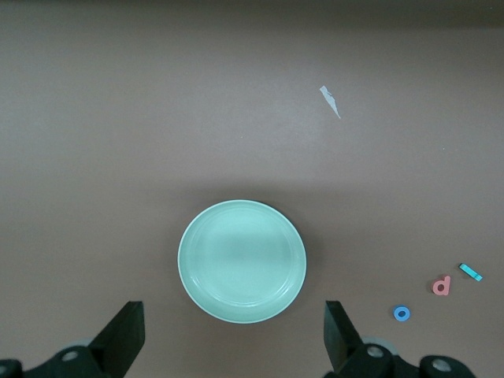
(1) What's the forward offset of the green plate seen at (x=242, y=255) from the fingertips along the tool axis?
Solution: Approximately 12.6 inches.
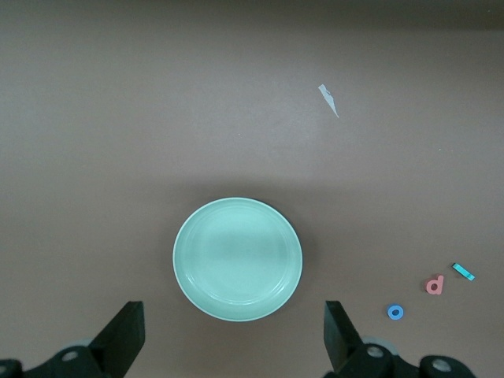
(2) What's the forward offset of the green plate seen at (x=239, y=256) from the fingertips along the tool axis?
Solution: Approximately 12.5 inches.
